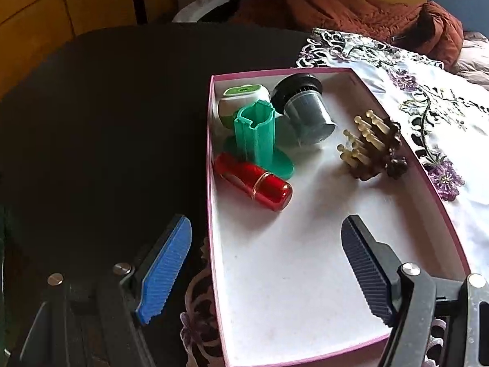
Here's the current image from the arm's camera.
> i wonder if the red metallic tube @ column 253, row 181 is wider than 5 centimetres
no
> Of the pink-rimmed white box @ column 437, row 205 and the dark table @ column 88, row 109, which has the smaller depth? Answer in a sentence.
Of the dark table @ column 88, row 109 and the pink-rimmed white box @ column 437, row 205, the one nearer the lens is the pink-rimmed white box.
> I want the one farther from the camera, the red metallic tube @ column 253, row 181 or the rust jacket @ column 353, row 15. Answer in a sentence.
Depth comparison of the red metallic tube @ column 253, row 181 and the rust jacket @ column 353, row 15: the farther is the rust jacket.
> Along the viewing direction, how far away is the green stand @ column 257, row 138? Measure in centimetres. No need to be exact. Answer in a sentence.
The depth of the green stand @ column 257, row 138 is 21 centimetres.
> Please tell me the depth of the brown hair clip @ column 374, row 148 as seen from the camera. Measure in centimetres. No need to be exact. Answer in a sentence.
Along the camera's viewing axis, the brown hair clip @ column 374, row 148 is 20 centimetres out.
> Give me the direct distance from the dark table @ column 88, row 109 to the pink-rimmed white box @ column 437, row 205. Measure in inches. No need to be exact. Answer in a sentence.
A straight line from the dark table @ column 88, row 109 to the pink-rimmed white box @ column 437, row 205 would be 18 inches long.
